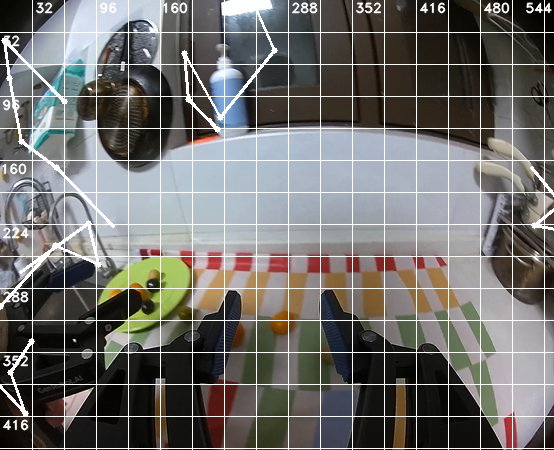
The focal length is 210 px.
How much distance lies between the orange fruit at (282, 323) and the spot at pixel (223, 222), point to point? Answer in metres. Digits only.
0.241
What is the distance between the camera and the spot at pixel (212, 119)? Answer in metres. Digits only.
0.379
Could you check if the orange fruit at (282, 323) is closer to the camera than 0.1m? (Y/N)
N
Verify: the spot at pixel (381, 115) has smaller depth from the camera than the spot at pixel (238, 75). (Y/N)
N
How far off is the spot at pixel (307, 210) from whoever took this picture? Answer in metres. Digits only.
0.389
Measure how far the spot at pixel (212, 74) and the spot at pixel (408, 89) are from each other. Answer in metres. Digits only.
0.401
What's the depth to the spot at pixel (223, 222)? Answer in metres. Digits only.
0.421
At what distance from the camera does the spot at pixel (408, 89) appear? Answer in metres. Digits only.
0.295
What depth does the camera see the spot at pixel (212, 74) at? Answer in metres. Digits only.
0.327
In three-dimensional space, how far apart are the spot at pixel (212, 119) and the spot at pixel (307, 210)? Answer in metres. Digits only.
0.275
